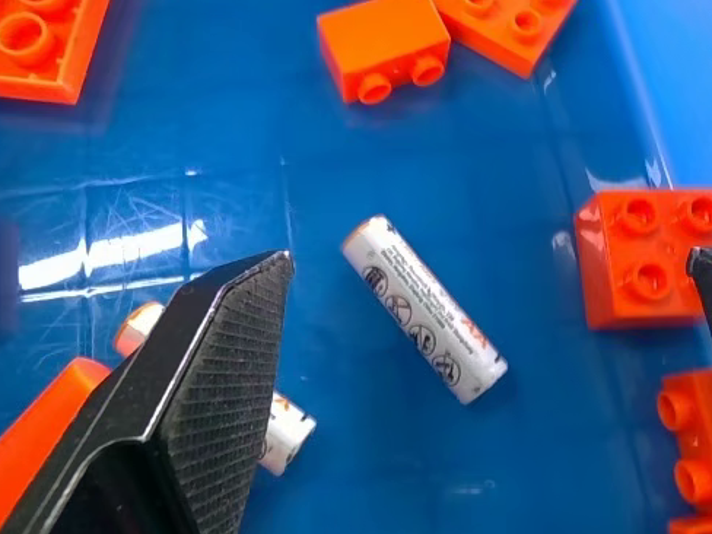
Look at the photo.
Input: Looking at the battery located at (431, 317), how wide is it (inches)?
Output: 0.5 inches or so.
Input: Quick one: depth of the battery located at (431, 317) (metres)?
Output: 0.123 metres, roughly.
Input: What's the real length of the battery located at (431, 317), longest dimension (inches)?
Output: I'd put the battery located at (431, 317) at 1.7 inches.
